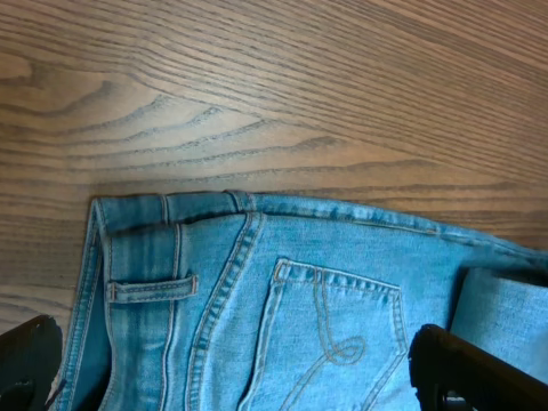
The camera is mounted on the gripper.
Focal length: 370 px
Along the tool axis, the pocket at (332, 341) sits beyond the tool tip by 12.8 cm.
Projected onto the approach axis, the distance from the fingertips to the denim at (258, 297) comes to 11.3 cm.
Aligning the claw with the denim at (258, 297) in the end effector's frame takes 1.3 cm right and 8.1 cm down.
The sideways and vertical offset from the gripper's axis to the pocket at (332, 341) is 6.9 cm right and 13.5 cm down.
